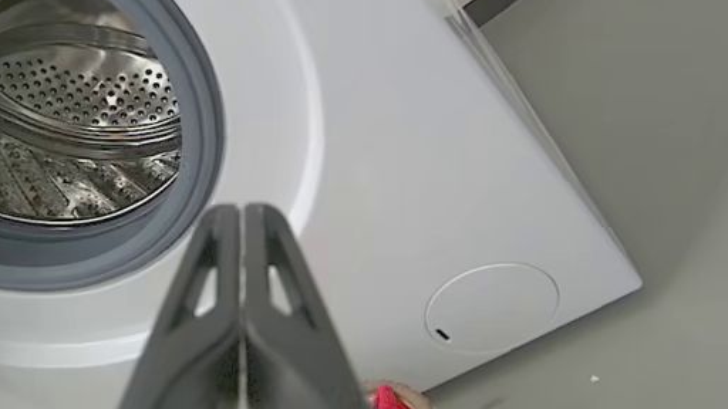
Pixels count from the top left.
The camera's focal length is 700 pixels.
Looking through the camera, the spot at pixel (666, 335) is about 64.2 centimetres away.
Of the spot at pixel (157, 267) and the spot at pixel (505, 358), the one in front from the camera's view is the spot at pixel (157, 267).
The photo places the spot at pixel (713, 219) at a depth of 68.5 centimetres.
